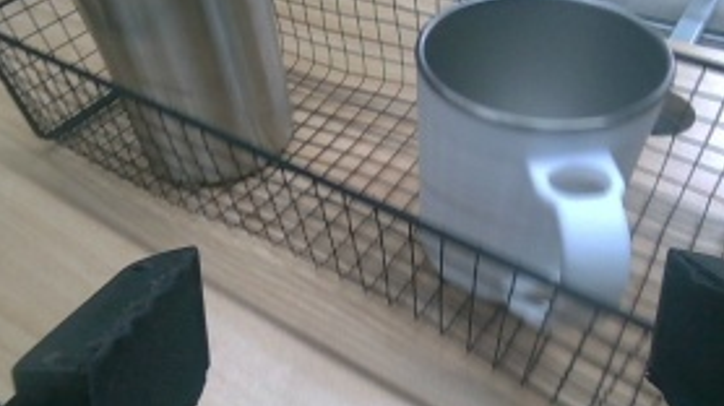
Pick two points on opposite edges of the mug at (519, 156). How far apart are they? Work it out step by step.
Physical span ≈ 7.3 cm
Edge pixels: (420, 156), (639, 156)
Apparent span = 639 − 420 = 219 px
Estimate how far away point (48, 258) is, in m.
0.283
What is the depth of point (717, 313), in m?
0.081
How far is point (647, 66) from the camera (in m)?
0.202
